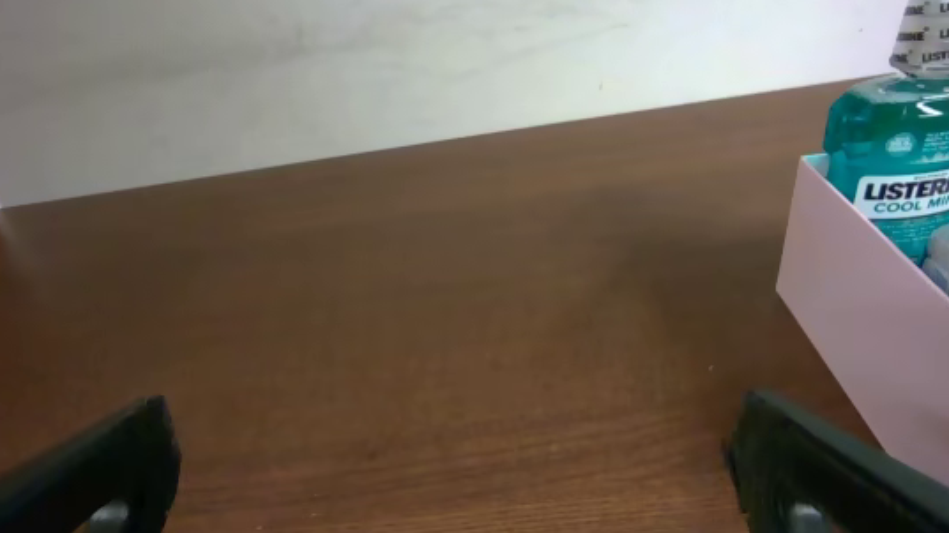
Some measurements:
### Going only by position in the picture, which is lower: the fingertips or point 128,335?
The fingertips

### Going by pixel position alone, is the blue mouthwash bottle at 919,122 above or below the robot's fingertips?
Above

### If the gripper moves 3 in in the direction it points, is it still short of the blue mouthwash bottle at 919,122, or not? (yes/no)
Yes

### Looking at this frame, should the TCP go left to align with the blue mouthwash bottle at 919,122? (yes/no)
No

